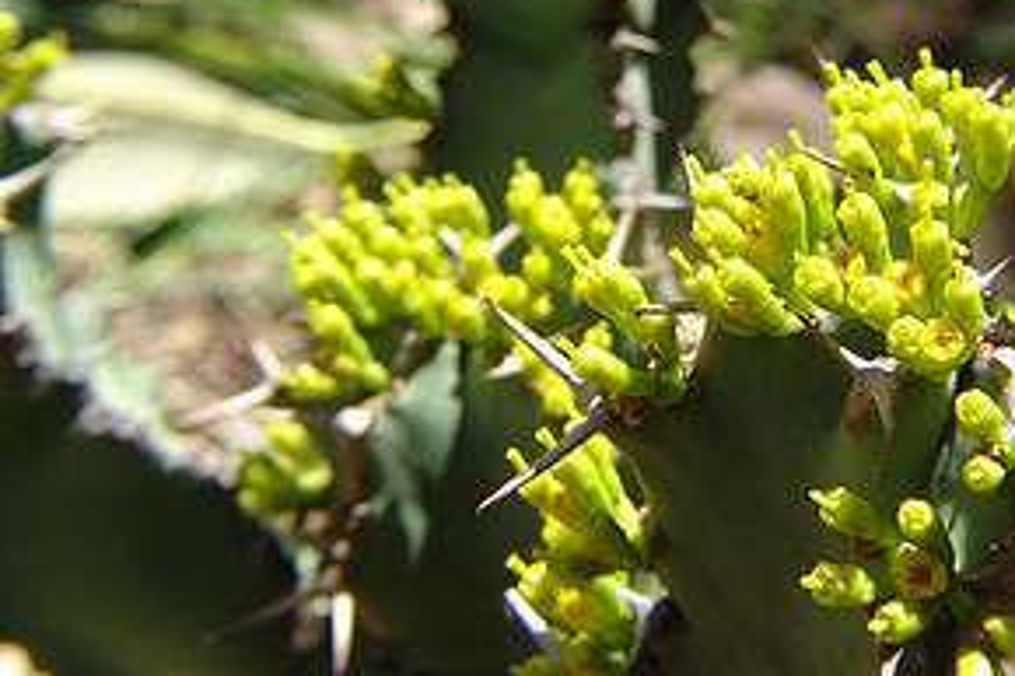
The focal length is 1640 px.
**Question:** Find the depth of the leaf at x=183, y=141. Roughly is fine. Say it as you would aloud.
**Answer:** Eleven inches

